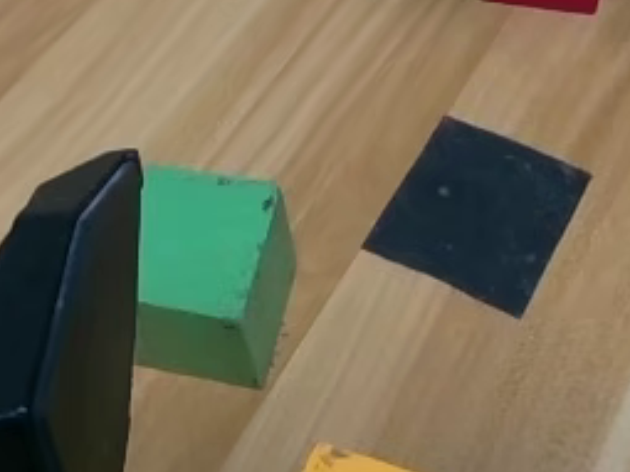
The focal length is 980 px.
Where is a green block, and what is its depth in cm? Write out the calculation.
Location: (216, 268)
Opposite edges: (206, 377), (222, 175)
Span in the image = √((222 - 206)² + (377 - 175)²) = 203 px
Real span ≈ 5.3 cm
Distance = focal length × real span / span in the image = 980 × 5.3 / 203 = 25.6 cm
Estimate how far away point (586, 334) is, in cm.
25.8
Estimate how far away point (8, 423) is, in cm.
7.5
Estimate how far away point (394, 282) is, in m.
0.274
